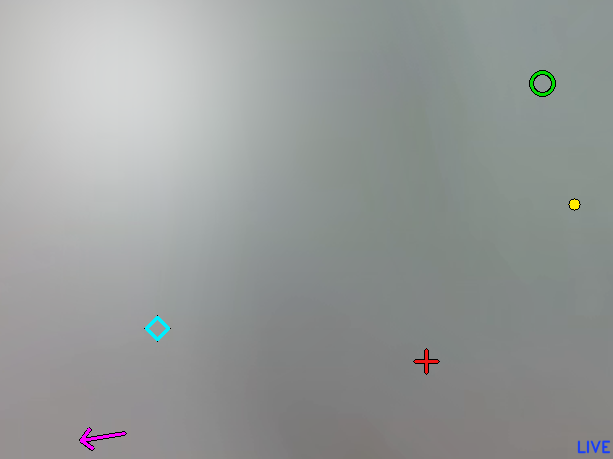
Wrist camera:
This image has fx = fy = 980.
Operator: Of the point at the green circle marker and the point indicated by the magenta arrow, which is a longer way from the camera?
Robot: The point at the green circle marker
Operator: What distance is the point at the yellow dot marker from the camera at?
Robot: Around 33.0 centimetres
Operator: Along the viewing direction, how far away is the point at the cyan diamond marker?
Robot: Around 25.2 centimetres
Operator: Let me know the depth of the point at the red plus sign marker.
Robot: Around 28.5 centimetres
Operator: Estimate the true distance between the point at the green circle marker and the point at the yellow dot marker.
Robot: Around 4.4 centimetres
